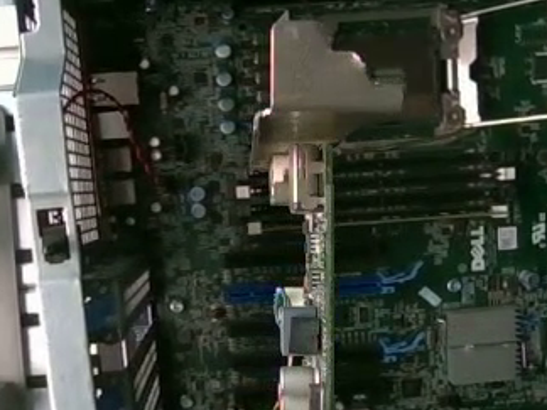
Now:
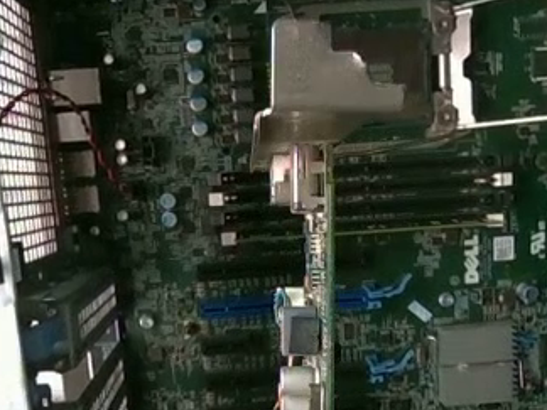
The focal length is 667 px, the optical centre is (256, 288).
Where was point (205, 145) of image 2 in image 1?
[231, 143]
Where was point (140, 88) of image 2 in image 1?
[173, 90]
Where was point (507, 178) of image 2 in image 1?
[510, 172]
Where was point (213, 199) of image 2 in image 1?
[240, 192]
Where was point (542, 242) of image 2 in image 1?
[543, 232]
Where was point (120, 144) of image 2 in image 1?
[155, 141]
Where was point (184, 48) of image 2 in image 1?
[213, 53]
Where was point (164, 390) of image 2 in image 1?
[193, 370]
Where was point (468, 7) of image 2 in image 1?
[474, 16]
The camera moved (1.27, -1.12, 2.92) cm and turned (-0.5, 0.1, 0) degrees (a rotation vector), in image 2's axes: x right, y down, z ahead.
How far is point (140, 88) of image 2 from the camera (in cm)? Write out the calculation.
Same point in image 1: (173, 90)
Lens distortion: small
Without the rotation = (173, 90) rotated by (0.5, -0.1, 0) degrees = (172, 84)
Parallax in x = 172 - 140 = 32 px
Pixels from centre = 172 - 256 = -84 px
Depth = (focal length * move right - pixels from centre * move ahead) / parallax = (667 * 1.27 - (-84) * 2.92) / 32 = (847.09 - (-245.28)) / 32 = 1092.37 / 32 = 34.1 cm
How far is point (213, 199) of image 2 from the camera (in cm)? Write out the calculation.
Same point in image 1: (240, 192)
Lens distortion: small
Without the rotation = (240, 192) rotated by (0.5, -0.1, 0) degrees = (239, 186)
Parallax in x = 239 - 213 = 26 px
Pixels from centre = 239 - 256 = -17 px
Depth = (focal length * move right - pixels from centre * move ahead) / parallax = (667 * 1.27 - (-17) * 2.92) / 26 = (847.09 - (-49.64)) / 26 = 896.73 / 26 = 34.5 cm
